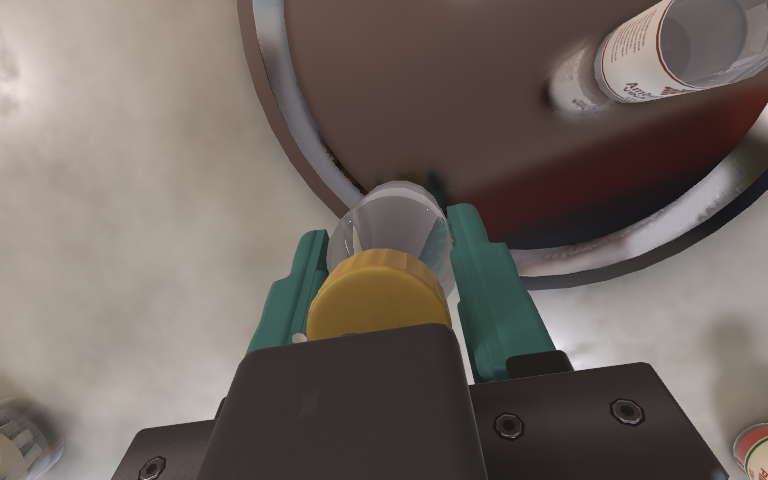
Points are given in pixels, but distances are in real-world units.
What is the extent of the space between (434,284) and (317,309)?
0.026 metres

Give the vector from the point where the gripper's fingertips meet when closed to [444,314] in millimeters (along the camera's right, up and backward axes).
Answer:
(10, -13, 73)

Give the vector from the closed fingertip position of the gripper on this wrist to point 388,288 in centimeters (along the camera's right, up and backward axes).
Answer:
(-0.2, -0.7, 7.3)

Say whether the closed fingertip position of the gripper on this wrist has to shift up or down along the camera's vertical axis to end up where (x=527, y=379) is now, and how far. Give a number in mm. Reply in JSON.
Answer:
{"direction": "down", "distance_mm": 21}

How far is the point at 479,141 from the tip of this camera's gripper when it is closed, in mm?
147

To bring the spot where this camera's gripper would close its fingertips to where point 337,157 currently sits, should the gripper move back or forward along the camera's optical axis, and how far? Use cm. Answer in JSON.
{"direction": "forward", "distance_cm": 12.4}

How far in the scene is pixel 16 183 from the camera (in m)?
0.306

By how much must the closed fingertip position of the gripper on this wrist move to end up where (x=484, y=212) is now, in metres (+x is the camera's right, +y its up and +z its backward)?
(0.067, 0.022, -0.125)

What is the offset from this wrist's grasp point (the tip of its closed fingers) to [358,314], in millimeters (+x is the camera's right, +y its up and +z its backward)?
(-9, -13, 71)

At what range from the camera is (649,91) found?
216 mm

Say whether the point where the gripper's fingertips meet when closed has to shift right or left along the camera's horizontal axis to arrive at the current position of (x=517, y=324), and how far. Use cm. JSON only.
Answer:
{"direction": "right", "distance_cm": 2.7}

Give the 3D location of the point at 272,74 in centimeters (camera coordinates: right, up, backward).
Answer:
(-7.2, 10.6, -25.9)

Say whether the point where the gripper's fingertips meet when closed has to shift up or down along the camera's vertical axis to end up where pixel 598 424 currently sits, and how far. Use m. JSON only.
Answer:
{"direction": "down", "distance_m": 0.025}

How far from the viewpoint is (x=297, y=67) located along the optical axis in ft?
0.887

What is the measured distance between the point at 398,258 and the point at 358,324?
0.018 metres

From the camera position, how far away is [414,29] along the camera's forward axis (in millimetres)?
260

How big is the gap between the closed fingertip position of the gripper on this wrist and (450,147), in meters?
0.141

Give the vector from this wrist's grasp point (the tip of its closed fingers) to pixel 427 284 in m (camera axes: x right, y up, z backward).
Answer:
(0.006, -0.006, 0.073)

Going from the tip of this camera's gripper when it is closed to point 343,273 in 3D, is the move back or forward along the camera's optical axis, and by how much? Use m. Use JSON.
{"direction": "back", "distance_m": 0.072}

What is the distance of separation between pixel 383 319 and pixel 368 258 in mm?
14
